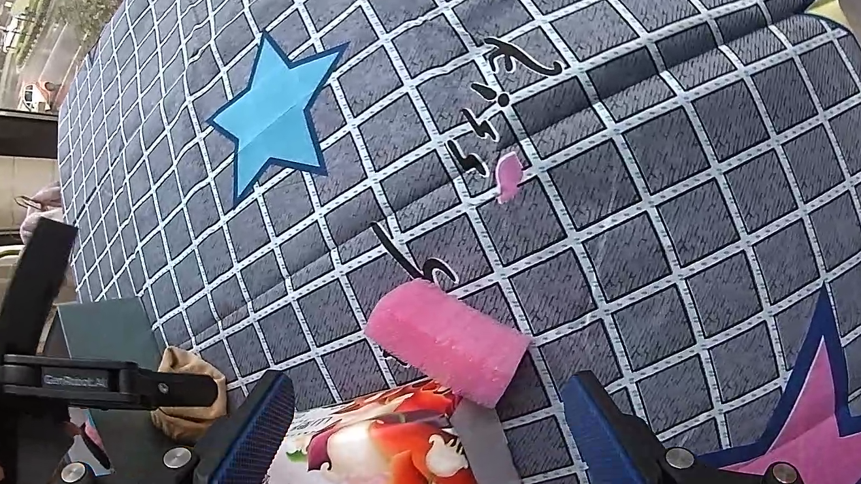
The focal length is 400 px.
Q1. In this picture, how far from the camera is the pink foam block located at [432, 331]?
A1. 176 millimeters.

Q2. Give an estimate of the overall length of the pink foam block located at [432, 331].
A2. 69 millimeters.

